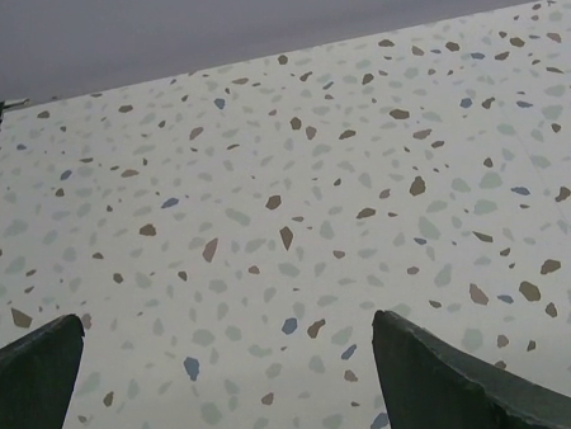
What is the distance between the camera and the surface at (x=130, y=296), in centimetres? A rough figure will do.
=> about 45 centimetres
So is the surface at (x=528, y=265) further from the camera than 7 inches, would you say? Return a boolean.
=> true
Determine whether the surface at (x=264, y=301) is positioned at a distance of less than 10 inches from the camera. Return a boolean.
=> false
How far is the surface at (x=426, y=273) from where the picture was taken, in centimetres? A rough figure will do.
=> about 43 centimetres
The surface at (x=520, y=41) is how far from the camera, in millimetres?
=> about 596 millimetres
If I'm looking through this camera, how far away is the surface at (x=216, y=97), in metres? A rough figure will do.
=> about 0.61 metres
